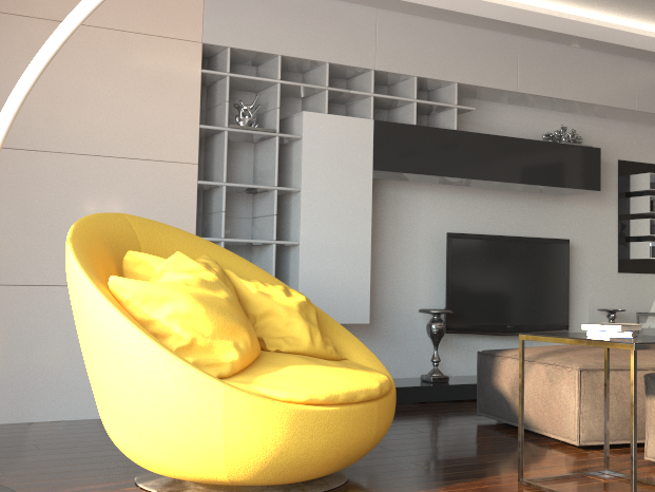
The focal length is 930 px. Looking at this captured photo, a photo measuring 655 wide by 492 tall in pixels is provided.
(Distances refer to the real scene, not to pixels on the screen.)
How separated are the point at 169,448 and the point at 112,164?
249 cm

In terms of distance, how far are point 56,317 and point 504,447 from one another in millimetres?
2393

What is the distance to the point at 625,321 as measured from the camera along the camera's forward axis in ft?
23.8

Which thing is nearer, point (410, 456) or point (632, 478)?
point (632, 478)

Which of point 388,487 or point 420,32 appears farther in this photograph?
point 420,32

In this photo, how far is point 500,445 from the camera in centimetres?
432

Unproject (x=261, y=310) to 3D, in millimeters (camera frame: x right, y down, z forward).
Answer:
(-265, 261, 3783)

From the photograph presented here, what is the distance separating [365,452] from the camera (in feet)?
11.2

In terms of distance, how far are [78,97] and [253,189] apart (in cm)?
112

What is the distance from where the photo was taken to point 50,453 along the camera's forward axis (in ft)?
13.2

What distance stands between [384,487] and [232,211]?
2.74 meters

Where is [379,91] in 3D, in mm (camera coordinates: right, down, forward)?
(354, -1052, 6278)

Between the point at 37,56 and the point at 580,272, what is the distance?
510 cm

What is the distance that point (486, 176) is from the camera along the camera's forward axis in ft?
20.4

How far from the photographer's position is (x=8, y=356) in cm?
485

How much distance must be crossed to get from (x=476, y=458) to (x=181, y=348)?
1.54 metres

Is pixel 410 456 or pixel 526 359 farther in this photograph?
pixel 526 359

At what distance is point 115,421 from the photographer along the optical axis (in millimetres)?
3072

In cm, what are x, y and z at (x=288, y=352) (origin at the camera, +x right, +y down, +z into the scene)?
(-15, 41, 367)

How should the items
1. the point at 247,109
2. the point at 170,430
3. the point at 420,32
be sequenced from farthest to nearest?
the point at 420,32 > the point at 247,109 > the point at 170,430

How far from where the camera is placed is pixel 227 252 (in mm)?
4234

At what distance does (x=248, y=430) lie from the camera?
9.46 ft

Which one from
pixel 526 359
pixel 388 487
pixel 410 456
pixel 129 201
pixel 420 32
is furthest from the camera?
pixel 420 32
